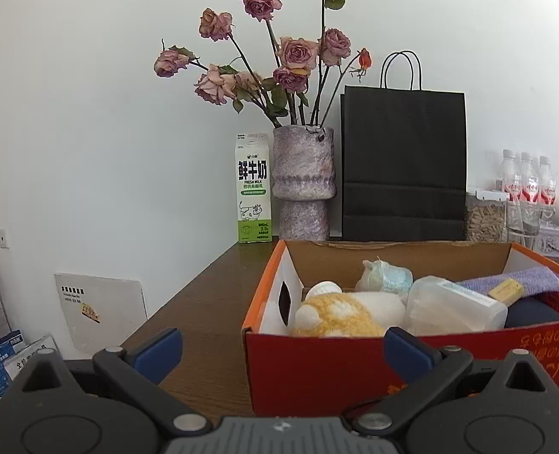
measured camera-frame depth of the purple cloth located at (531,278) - 25.0cm.
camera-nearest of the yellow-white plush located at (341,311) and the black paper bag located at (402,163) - The yellow-white plush.
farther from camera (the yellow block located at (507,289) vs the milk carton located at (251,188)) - The milk carton.
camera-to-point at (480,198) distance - 56.7cm.
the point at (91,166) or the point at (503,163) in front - The point at (503,163).
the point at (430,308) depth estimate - 23.9cm.
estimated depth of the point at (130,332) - 94.9cm.
